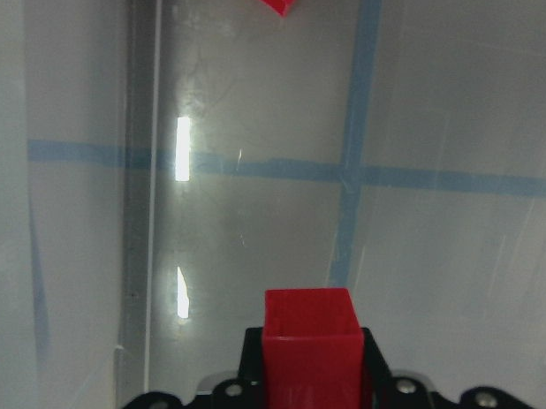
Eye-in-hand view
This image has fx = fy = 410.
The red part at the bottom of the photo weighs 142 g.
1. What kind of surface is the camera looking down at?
It is a smooth, shiny grey surface marked with blue lines.
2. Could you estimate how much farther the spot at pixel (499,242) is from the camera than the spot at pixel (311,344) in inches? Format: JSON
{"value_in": 3.6}
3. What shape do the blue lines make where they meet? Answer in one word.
Cross
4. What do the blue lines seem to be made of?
Adhesive tape
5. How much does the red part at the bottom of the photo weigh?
It weighs 142 g.
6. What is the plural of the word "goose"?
Geese
